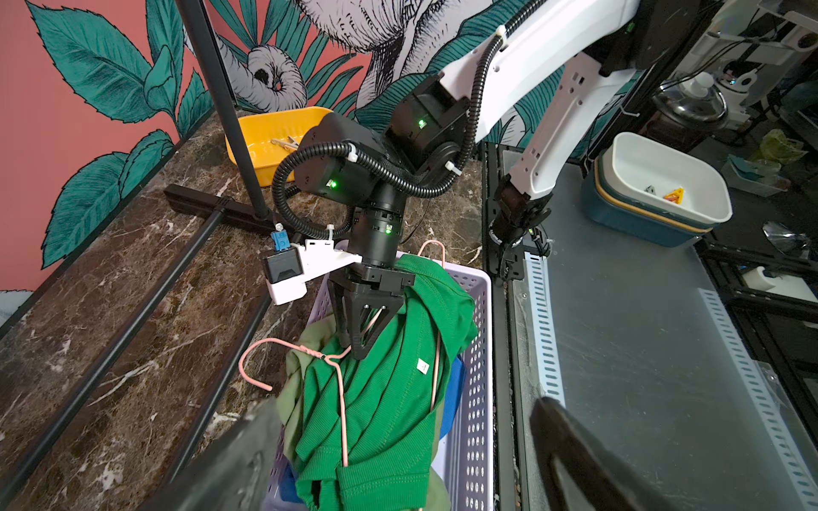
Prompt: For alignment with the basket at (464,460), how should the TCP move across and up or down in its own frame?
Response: The gripper should go 83 mm to the right and 320 mm down.

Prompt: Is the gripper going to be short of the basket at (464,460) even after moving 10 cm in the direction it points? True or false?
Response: true

